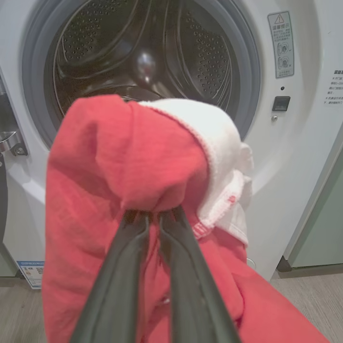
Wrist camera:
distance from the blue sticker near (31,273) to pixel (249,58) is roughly 0.625 m
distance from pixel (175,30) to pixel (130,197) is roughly 0.276 m
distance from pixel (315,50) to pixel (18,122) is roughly 0.409 m
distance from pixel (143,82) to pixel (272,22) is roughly 0.176 m
